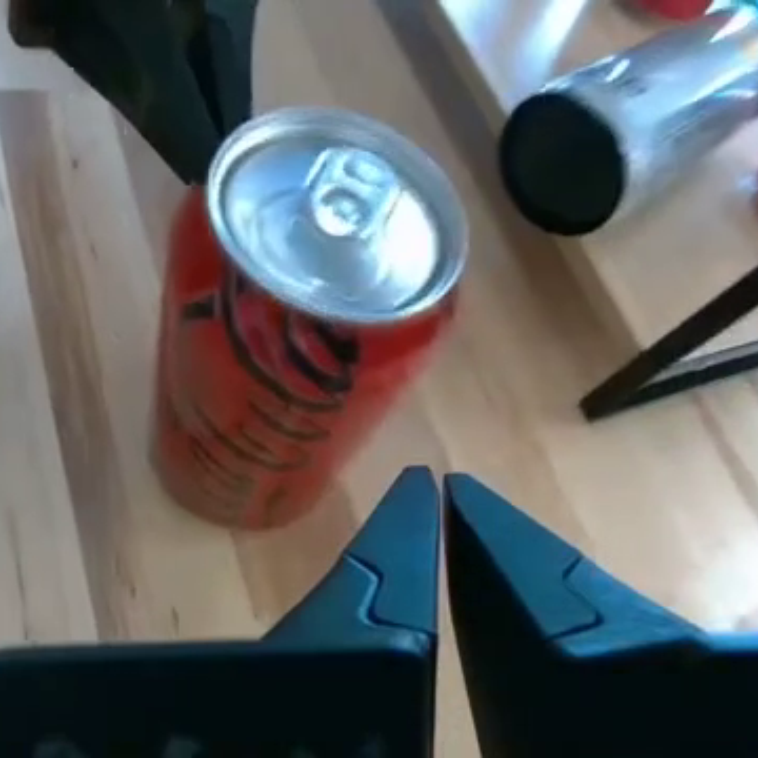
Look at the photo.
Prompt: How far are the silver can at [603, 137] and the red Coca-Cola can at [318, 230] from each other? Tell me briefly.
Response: Around 14.5 centimeters.

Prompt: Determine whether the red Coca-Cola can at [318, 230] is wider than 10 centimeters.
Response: no

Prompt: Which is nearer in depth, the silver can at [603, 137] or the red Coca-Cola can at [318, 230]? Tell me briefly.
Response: Should be the red Coca-Cola can.

